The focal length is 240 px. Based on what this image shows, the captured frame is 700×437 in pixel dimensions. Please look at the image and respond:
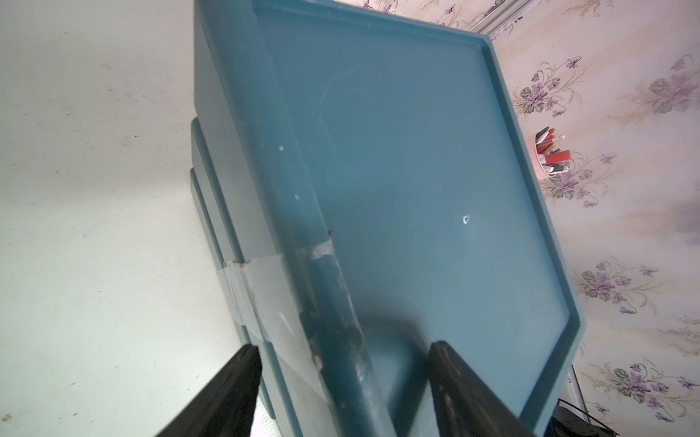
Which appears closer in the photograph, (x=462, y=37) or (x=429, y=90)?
(x=429, y=90)

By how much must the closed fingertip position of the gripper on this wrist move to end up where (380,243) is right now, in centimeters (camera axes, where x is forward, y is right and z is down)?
(0.3, 1.4, -4.0)

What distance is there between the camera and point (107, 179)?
222mm

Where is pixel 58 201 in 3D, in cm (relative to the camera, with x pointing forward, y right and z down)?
(20.4, -24.0, -1.1)

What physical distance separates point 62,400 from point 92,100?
0.236 meters

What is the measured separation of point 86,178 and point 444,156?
11.56 inches

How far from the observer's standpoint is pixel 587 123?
55.1 cm

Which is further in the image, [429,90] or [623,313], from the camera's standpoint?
[623,313]

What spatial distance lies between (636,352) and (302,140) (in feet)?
2.881

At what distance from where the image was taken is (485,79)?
0.563 ft

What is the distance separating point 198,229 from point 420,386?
243 mm

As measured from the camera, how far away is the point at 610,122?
0.524 m

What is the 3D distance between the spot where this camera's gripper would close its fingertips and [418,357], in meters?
0.030

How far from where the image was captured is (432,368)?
94 millimetres

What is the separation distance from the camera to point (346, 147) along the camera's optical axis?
0.095m

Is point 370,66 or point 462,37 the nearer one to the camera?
point 370,66

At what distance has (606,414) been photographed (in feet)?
2.016

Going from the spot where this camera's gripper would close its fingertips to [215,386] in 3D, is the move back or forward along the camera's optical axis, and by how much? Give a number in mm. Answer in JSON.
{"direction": "back", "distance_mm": 23}

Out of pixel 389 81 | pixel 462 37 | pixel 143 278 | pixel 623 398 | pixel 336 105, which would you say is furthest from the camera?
pixel 623 398

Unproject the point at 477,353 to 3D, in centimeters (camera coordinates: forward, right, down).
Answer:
(11.3, 6.1, 6.0)

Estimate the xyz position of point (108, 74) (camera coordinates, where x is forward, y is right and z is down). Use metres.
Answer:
(0.236, -0.229, -0.128)

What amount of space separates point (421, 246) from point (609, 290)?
755 mm

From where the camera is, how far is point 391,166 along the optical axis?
108mm

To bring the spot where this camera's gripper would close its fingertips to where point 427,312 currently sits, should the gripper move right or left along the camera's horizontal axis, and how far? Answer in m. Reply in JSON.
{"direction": "right", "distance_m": 0.036}

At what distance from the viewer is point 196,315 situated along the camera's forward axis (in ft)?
0.784

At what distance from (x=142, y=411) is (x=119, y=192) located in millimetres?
181

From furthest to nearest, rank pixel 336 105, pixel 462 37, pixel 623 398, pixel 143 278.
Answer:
pixel 623 398 → pixel 143 278 → pixel 462 37 → pixel 336 105
